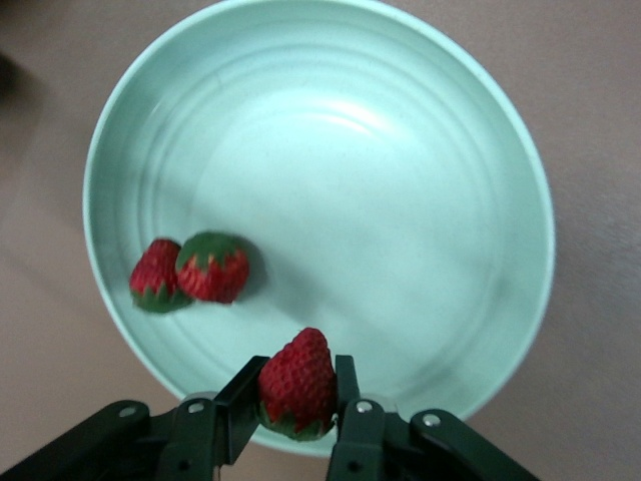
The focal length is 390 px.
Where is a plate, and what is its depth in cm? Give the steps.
Location: (480, 149)
Opposite edges: (84, 181), (554, 223)
Apparent span = √((554 - 84)² + (223 - 181)²) = 472 px
Real span ≈ 19.1 cm
Distance = focal length × real span / apparent span = 390 × 19.1 / 472 = 15.8 cm
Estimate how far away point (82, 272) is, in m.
0.223
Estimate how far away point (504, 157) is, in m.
0.139
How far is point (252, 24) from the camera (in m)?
0.144
